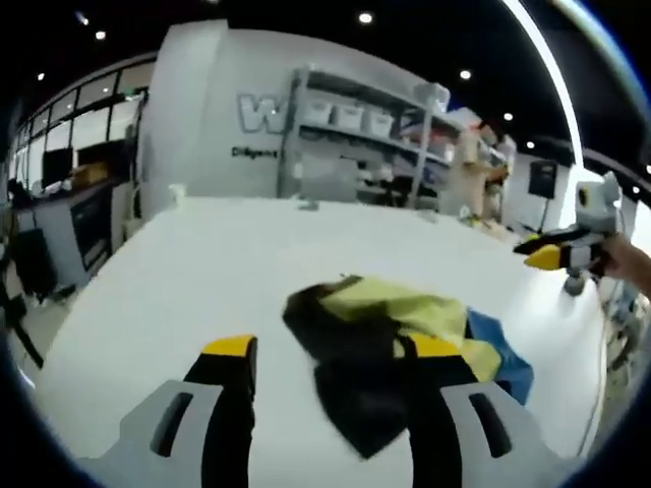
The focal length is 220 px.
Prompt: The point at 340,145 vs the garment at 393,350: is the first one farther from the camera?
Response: Yes

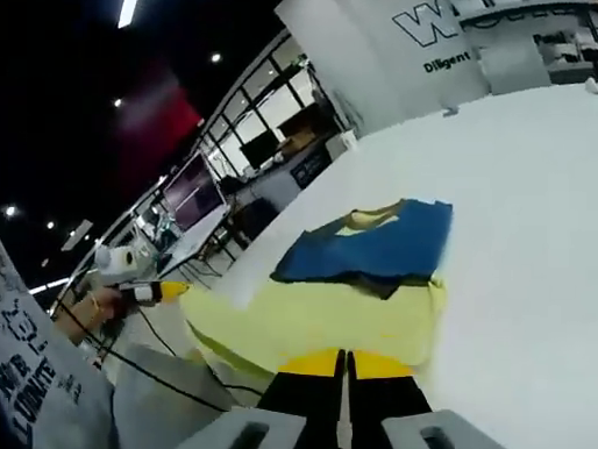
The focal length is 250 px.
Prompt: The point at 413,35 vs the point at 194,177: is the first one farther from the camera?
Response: Yes

